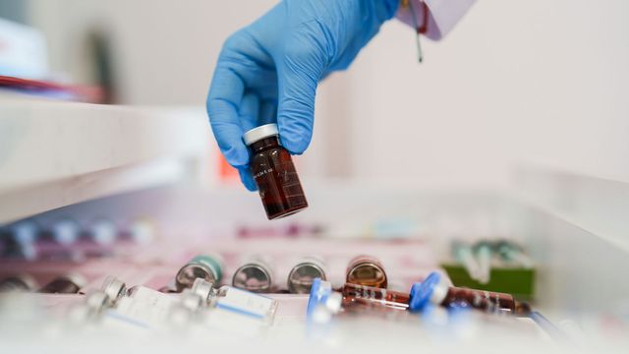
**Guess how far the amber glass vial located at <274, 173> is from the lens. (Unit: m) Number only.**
0.414

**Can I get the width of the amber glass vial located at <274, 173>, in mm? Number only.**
24

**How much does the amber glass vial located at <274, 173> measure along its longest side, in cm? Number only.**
5.2

